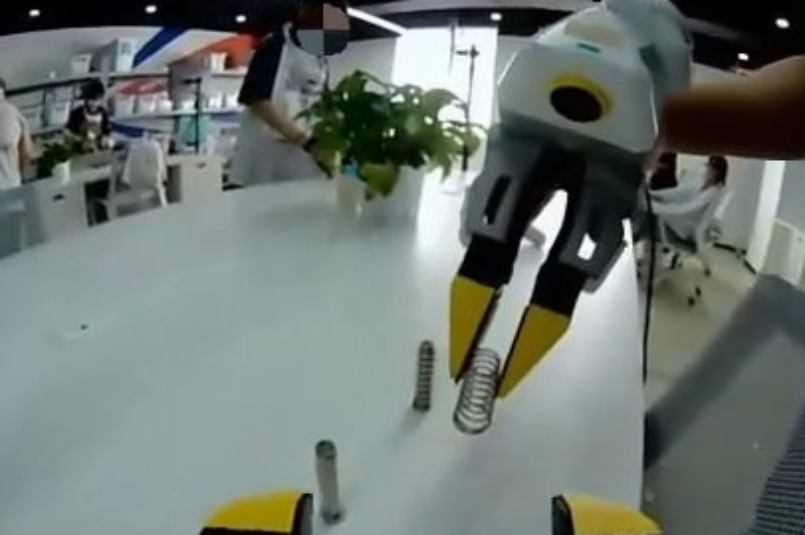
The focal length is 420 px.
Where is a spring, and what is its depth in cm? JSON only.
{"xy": [474, 411], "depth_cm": 18.6}
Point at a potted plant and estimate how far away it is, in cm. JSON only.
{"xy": [381, 133], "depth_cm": 77.7}
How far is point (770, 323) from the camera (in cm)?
25.2
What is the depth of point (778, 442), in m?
0.200
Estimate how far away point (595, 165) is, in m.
0.193
